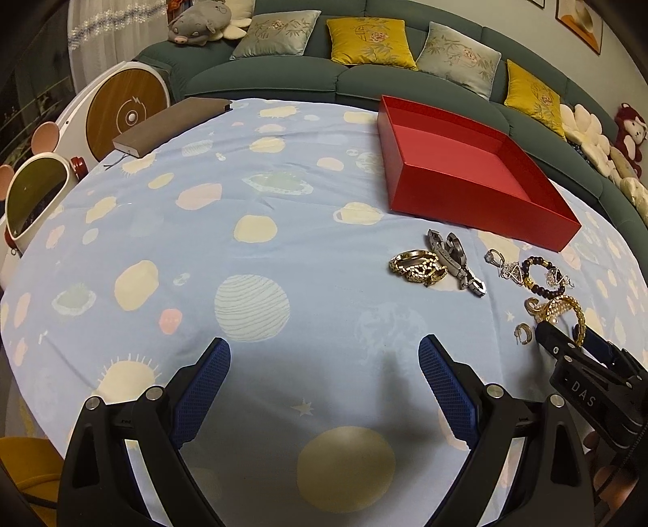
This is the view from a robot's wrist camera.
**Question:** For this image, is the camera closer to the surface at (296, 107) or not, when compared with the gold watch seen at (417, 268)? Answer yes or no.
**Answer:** No.

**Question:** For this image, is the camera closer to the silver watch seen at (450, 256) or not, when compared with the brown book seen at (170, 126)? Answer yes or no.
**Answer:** Yes.

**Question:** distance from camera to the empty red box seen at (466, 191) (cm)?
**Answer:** 18.1cm.

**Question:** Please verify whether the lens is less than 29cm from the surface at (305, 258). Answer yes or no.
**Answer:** Yes.

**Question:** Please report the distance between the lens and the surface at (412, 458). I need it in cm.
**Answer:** 10.3cm.

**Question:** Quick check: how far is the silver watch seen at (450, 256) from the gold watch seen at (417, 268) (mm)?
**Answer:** 36mm.

